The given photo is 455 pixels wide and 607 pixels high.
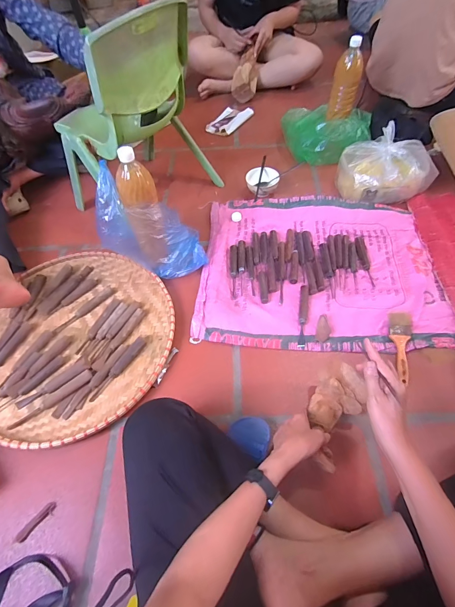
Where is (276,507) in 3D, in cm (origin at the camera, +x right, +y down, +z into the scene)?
(8.0, 33.0, 51.9)

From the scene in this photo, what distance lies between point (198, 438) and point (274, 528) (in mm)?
182

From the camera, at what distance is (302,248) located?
908 millimetres

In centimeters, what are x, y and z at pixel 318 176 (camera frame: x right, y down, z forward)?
(31.7, -44.4, 111.6)

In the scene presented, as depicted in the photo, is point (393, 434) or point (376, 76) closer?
point (393, 434)

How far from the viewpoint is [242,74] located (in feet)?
4.41

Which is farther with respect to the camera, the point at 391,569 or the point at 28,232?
the point at 28,232

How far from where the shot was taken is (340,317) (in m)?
0.79

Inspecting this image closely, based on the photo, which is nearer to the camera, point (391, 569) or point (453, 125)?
point (391, 569)

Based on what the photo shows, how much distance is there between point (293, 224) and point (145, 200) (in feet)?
1.48

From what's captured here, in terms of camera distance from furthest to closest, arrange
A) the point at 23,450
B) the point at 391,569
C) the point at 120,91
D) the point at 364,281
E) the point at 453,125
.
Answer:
the point at 453,125 > the point at 364,281 > the point at 120,91 > the point at 23,450 > the point at 391,569

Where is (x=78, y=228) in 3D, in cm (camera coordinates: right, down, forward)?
(-47.7, -23.9, 102.2)

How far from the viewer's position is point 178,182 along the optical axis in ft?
3.71

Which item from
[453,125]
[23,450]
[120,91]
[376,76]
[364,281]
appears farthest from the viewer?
[376,76]

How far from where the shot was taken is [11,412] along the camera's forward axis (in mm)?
683

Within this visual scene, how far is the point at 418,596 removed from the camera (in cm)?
43.3

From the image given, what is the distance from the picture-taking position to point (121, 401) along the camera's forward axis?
68.5cm

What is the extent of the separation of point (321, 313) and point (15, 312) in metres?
0.78

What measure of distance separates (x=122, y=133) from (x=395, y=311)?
31.15 inches

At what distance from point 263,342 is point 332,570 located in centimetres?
42.2

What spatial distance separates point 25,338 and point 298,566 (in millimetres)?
738

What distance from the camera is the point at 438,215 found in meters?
0.97

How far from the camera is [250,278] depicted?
2.847 ft
